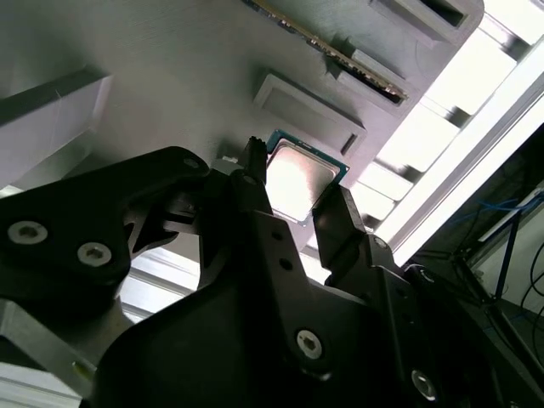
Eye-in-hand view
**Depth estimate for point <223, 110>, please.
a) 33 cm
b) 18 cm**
b

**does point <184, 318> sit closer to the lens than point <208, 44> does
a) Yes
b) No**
a

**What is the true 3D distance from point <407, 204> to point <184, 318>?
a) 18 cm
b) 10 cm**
a

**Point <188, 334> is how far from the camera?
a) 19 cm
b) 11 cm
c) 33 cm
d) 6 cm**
d

